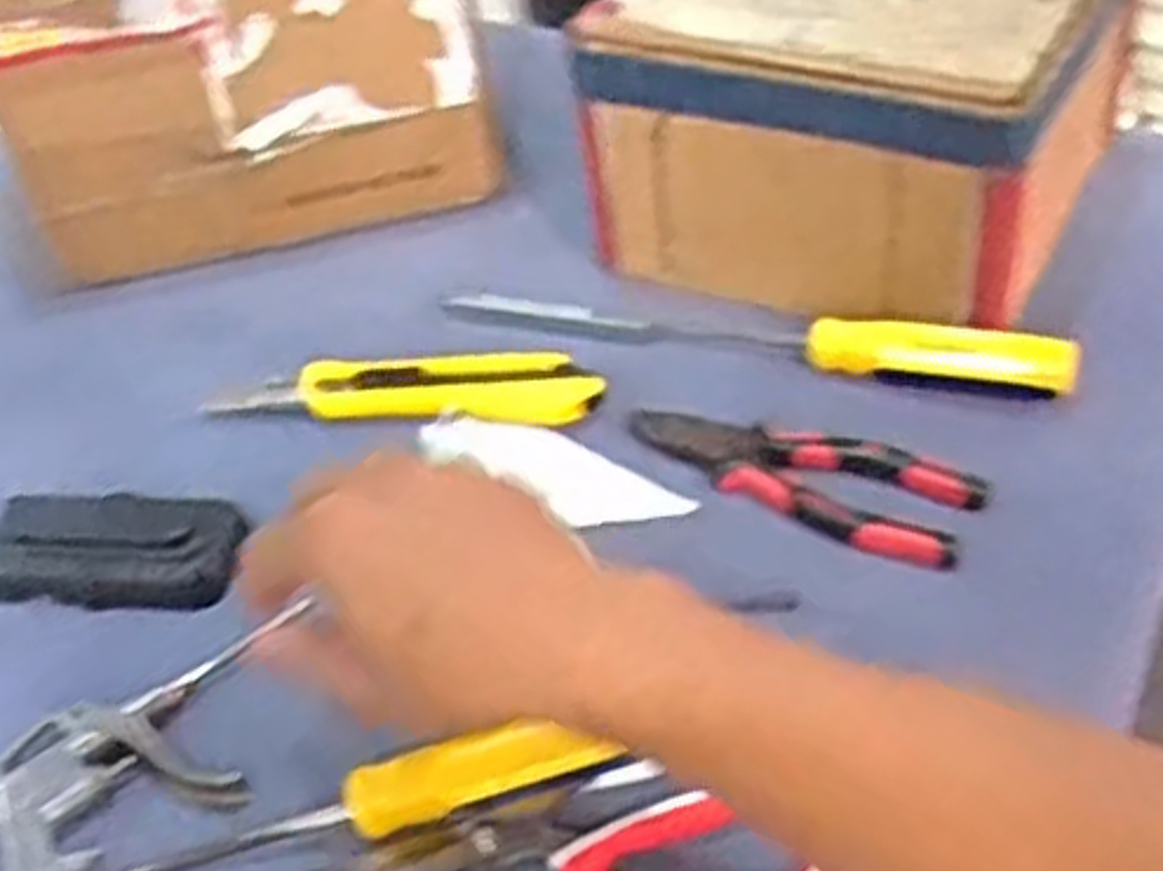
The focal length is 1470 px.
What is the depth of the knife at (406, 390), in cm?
67.5
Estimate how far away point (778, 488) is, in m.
0.617
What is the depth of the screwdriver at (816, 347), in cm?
67.7
